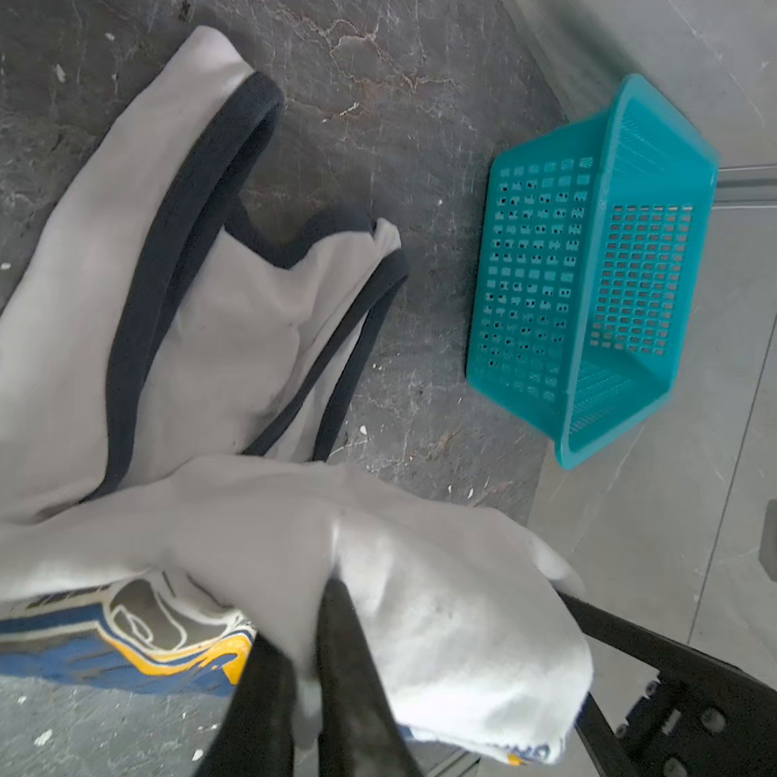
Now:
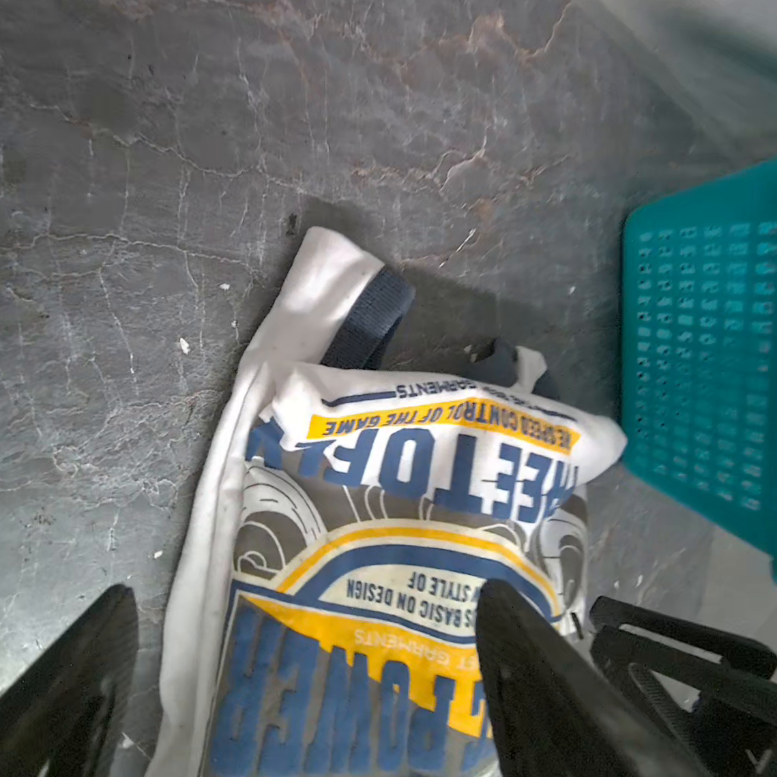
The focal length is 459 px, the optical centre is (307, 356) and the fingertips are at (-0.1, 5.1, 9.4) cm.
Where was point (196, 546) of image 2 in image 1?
[44, 266]
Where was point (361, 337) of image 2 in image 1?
[236, 121]
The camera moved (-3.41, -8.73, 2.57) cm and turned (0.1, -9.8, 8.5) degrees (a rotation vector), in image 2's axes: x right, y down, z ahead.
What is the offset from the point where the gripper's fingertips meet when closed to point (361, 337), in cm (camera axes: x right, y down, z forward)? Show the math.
Match in image 1: (236, 121)
Lens distortion: small, but non-square pixels can throw off triangulation
Estimated depth ~ 18.7 cm
Right of the camera = (x - centre x) * depth / focal length = (361 - 307) * 18.7 / 459 = 2.2 cm
Down from the camera = (y - centre y) * depth / focal length = (337 - 356) * 18.7 / 459 = -0.8 cm
Offset = (right, down, depth) - fingertips = (2.2, -0.8, 18.7) - (-0.1, 5.1, 9.4) = (2.3, -5.9, 9.3) cm
Between the fingers? no
